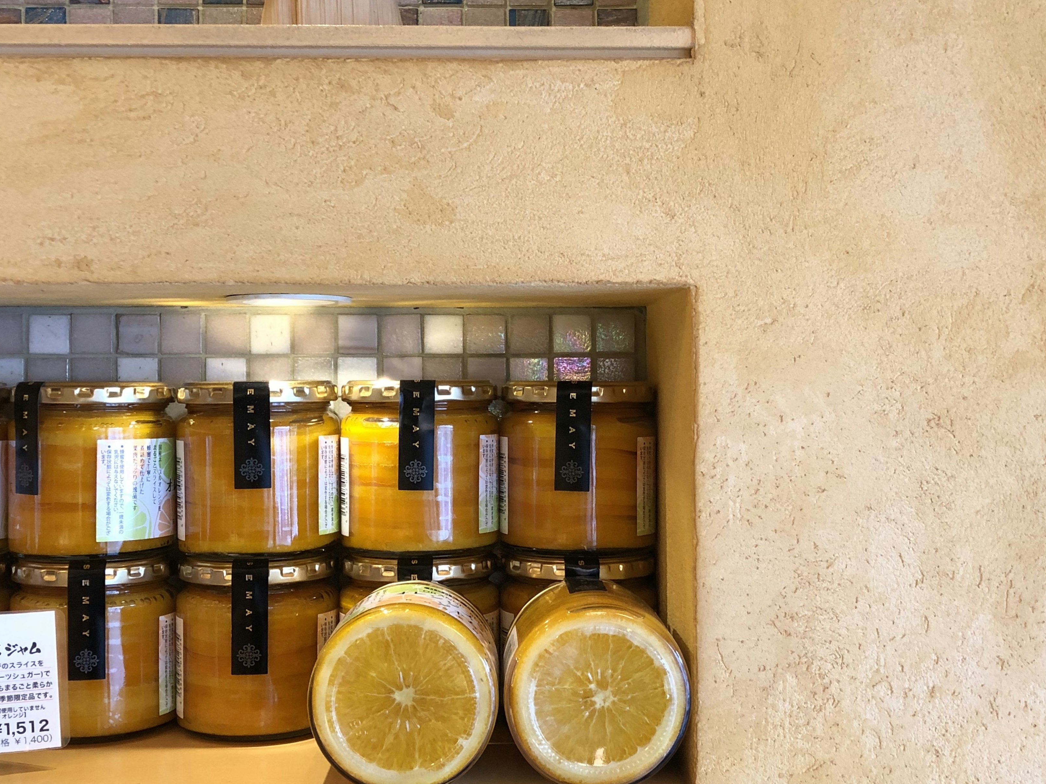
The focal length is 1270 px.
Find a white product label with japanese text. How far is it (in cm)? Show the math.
Position in the image: (179, 664)
Endpoints: (177, 615), (180, 718)
Size in the image = sqrt((180 - 177)**2 + (718 - 615)**2) = 103 px
True size ~ 4.6 cm
Depth = focal length * true size / size in the image = 1270 * 4.6 / 103 = 56.7 cm
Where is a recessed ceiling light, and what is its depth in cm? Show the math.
Position in the image: (289, 300)
Endpoints: (225, 300), (352, 300)
Size in the image = 352 - 225 = 127 px
True size ~ 5.8 cm
Depth = focal length * true size / size in the image = 1270 * 5.8 / 127 = 58.0 cm
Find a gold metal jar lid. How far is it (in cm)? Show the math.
Position in the image: (274, 392)
Endpoints: (178, 395), (335, 390)
Size in the image = sqrt((335 - 178)**2 + (395 - 390)**2) = 157 px
True size ~ 6.9 cm
Depth = focal length * true size / size in the image = 1270 * 6.9 / 157 = 55.8 cm
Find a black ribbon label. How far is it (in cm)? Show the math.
Position in the image: (86, 619)
Endpoints: (85, 557), (86, 679)
Size in the image = sqrt((86 - 85)**2 + (679 - 557)**2) = 122 px
True size ~ 5.2 cm
Depth = focal length * true size / size in the image = 1270 * 5.2 / 122 = 54.1 cm
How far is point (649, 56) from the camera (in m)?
0.503
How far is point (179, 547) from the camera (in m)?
0.571
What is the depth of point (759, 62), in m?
0.502
